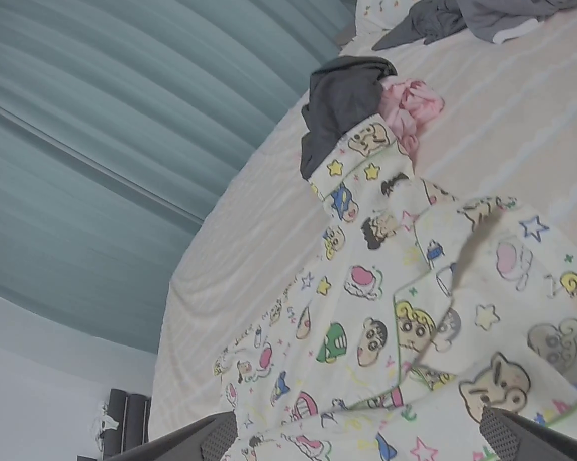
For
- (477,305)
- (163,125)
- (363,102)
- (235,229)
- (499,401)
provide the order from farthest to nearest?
(163,125)
(235,229)
(363,102)
(477,305)
(499,401)

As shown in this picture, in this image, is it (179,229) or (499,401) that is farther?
(179,229)

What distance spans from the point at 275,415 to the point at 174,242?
1679 millimetres

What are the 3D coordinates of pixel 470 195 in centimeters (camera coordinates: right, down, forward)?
(19.1, -4.6, 23.8)

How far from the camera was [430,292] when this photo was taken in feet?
0.669

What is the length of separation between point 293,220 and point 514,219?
16.34 inches

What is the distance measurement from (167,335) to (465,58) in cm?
136.6

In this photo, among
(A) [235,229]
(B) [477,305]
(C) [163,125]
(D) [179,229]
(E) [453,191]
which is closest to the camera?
(B) [477,305]

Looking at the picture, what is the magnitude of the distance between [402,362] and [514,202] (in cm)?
18.3

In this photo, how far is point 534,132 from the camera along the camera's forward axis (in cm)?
20.3

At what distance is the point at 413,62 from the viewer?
1.642 ft

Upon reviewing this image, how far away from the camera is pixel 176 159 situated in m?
1.530

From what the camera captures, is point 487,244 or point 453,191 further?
point 453,191

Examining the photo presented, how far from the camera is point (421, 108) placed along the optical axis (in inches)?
14.43

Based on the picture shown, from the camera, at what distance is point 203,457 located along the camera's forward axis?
0.063 m

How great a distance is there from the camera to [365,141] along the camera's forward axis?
32.4 cm

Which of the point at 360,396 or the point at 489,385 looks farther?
the point at 360,396

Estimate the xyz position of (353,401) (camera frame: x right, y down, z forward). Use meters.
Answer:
(0.060, 0.172, 0.221)

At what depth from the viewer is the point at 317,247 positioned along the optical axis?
425 mm

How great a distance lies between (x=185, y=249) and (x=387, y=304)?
1.784 metres

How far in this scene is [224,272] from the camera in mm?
767

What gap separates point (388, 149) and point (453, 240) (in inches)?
6.82

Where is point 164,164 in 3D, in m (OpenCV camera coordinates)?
(-0.733, -0.400, 1.532)
